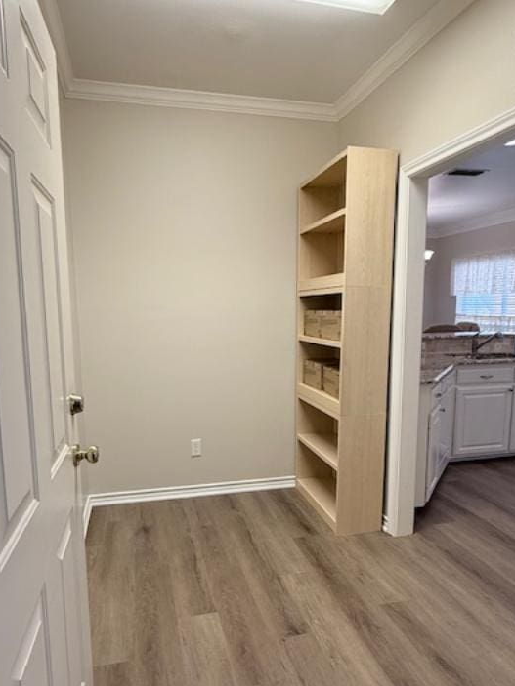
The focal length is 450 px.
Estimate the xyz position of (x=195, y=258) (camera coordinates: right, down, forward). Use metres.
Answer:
(-0.42, -0.56, 3.03)

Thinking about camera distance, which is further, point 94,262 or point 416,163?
point 94,262

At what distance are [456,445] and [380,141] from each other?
2537 mm

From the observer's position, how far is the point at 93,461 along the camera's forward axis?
1.26 meters

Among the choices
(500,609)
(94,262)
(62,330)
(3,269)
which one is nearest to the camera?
(3,269)

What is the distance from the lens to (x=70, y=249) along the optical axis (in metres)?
2.79

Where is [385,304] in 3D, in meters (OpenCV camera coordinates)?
(0.73, -0.21, 2.61)

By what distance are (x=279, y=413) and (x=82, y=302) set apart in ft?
5.12

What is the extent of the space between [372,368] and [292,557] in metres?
1.15

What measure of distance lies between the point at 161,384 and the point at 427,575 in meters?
1.92

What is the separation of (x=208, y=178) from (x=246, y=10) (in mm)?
1038

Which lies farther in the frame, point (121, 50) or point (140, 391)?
point (140, 391)

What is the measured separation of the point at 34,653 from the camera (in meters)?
0.78

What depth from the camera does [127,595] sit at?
2042mm

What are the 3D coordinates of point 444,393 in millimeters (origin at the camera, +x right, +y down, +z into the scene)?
(1426, 396, 3489)

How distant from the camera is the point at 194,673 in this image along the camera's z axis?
5.25ft

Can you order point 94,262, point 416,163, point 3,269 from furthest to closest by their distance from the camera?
1. point 94,262
2. point 416,163
3. point 3,269

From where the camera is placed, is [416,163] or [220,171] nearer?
[416,163]

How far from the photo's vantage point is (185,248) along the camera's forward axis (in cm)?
301

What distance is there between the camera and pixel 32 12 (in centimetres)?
103

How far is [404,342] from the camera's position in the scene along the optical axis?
8.36ft

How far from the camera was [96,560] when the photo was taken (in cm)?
232

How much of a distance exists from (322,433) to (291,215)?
159 cm
